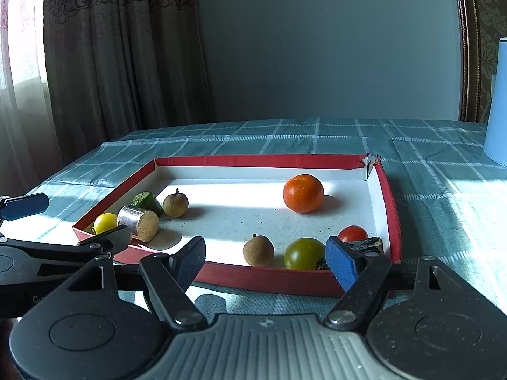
Operator: How wide is the orange at <302, 193>, for grasping purposes?
A. 4.2cm B. 6.9cm C. 2.6cm
Robot: A. 4.2cm
Operator: I'm trying to tell which is farther from the camera, the orange at <302, 193> or the red cherry tomato at <353, 233>.
A. the orange B. the red cherry tomato
Robot: A. the orange
Operator: what is distance of the green tomato at <106, 222> to the camera
A. 6.0cm B. 15.1cm C. 9.5cm D. 24.0cm
Robot: D. 24.0cm
